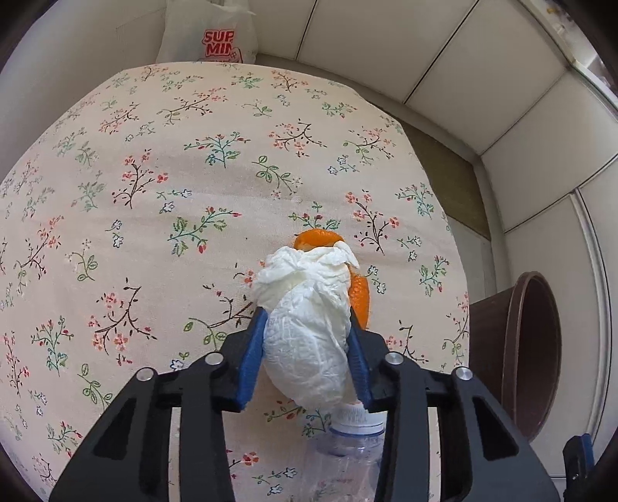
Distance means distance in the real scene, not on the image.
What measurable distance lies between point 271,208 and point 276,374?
0.393 ft

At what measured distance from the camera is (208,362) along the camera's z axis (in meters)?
0.074

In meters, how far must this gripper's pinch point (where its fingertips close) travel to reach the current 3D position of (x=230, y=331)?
0.048

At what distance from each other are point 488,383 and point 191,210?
344mm

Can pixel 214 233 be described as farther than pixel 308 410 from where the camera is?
Yes

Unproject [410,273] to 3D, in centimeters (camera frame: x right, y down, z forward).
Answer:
(9.1, 1.5, 19.2)

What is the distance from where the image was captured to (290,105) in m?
0.230

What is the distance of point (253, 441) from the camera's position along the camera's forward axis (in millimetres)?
115

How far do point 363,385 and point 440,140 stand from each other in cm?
101.8

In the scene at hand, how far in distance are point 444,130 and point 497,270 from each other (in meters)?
0.560

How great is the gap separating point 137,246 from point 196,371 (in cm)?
11.6

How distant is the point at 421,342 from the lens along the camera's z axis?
171 mm

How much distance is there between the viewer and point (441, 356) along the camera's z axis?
0.562 feet

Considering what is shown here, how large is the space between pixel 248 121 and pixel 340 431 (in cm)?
25.9

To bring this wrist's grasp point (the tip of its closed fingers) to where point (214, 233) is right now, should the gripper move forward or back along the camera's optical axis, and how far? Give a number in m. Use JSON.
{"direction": "forward", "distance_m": 0.027}

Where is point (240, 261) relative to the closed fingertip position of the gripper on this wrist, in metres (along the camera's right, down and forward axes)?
(-0.043, -0.031, 0.025)

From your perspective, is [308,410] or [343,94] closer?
[308,410]

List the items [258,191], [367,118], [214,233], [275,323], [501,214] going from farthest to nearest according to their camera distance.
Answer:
[501,214] → [367,118] → [258,191] → [214,233] → [275,323]

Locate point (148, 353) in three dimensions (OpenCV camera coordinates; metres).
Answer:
(-0.099, 0.062, 0.117)

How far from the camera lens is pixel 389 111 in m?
0.733

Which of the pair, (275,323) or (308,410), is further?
(308,410)

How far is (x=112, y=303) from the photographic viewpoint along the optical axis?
0.120 metres

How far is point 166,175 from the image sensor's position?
0.534 feet

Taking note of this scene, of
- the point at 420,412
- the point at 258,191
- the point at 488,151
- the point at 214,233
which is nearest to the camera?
the point at 420,412

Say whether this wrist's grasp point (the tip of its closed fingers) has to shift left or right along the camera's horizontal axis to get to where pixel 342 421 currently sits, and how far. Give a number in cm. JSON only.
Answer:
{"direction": "right", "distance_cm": 2.0}

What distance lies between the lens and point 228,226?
0.162 meters

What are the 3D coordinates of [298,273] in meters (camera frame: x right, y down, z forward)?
(-0.003, 0.009, 0.119)
